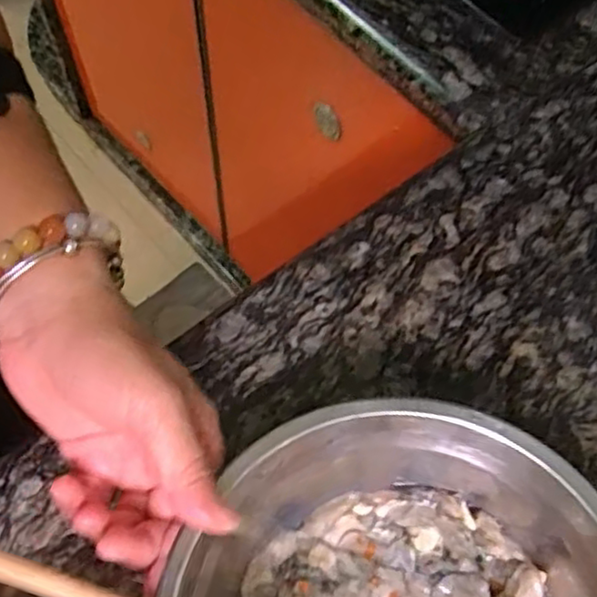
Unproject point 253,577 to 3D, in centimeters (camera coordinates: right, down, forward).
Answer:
(-2.0, 12.6, 30.1)

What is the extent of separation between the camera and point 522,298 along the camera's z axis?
1.295ft

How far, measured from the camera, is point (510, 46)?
0.489 metres

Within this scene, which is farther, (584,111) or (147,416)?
(584,111)

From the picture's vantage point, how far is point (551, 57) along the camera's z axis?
0.492 m

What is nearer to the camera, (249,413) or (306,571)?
(306,571)

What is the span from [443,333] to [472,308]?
2.4 cm

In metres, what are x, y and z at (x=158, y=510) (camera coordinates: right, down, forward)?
(-0.060, 0.091, 0.287)

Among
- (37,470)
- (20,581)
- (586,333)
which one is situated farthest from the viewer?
(586,333)

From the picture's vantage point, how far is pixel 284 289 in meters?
0.392

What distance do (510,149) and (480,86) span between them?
5.2 centimetres

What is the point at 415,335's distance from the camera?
38.2cm

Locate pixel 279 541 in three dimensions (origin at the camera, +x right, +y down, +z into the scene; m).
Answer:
(-0.009, 0.113, 0.308)

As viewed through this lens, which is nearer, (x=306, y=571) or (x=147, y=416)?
(x=147, y=416)

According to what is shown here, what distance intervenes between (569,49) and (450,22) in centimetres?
8.6

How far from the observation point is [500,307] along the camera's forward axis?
39.2 cm

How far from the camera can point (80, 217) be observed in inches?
10.74

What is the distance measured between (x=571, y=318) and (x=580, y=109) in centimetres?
15.7

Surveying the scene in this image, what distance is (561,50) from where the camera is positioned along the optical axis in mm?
493

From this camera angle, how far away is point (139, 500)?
0.971 ft

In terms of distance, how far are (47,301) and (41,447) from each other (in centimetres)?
11.5

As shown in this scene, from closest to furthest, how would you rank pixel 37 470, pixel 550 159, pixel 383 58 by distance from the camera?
1. pixel 37 470
2. pixel 550 159
3. pixel 383 58

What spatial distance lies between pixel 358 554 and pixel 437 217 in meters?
0.212
